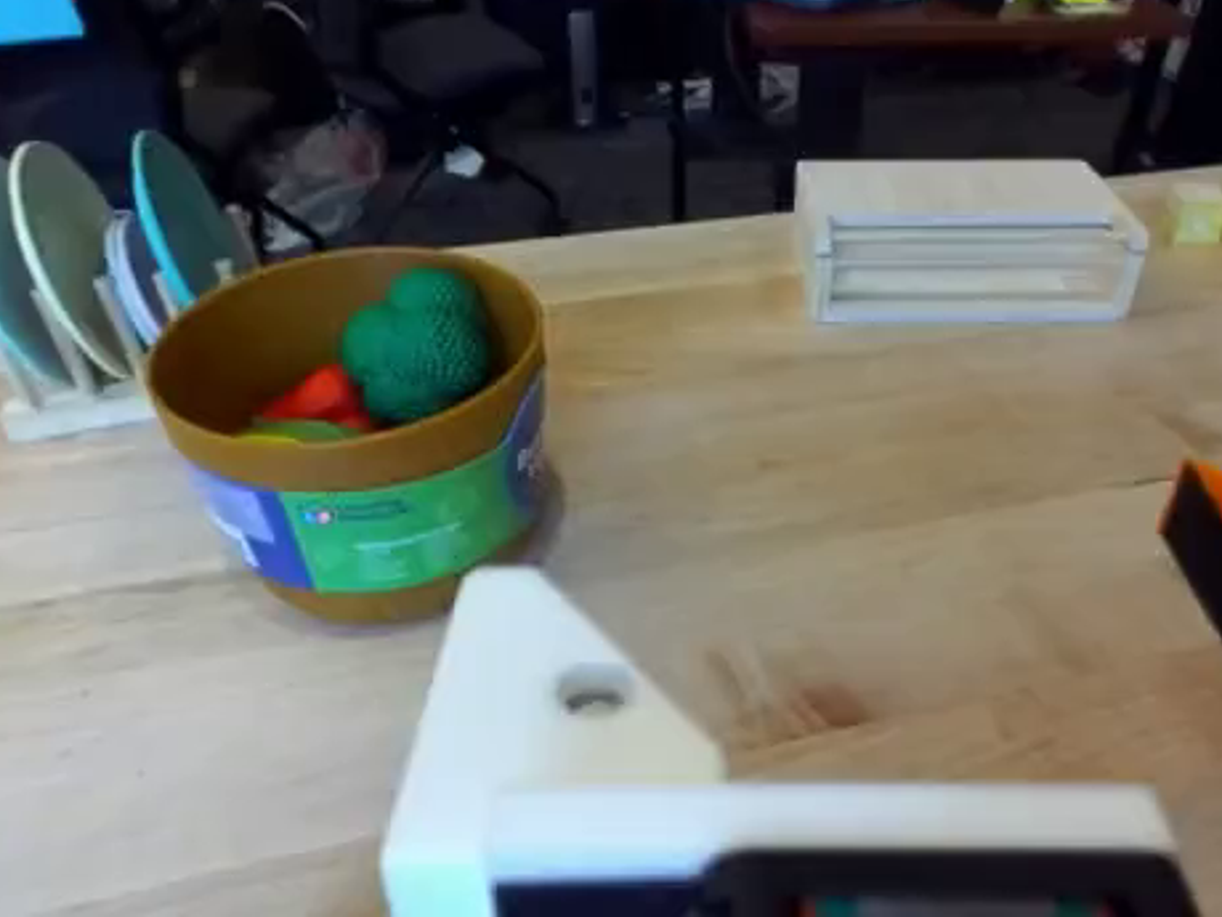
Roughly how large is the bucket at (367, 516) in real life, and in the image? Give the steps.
Physical size ≈ 15.4 cm
Opposite edges: (345, 253), (345, 620)
Size in the image = 620 − 253 = 367 px
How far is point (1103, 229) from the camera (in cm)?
55.1
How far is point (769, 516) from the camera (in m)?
0.427
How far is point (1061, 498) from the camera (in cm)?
43.8
